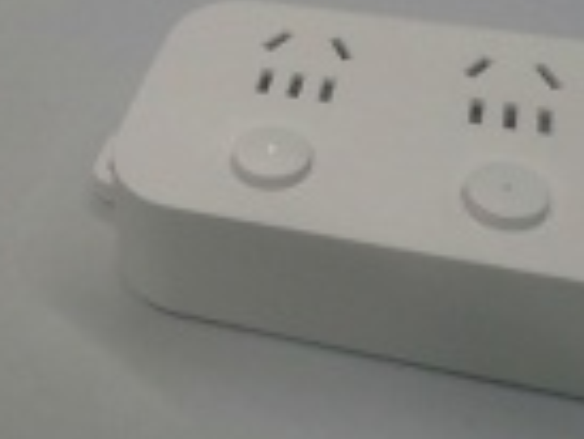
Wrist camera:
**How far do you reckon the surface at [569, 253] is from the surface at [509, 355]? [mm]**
23 millimetres

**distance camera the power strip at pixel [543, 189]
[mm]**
166 millimetres

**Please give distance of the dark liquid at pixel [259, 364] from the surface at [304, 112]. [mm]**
no dark liquid in this image

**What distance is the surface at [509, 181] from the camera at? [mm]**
167 millimetres

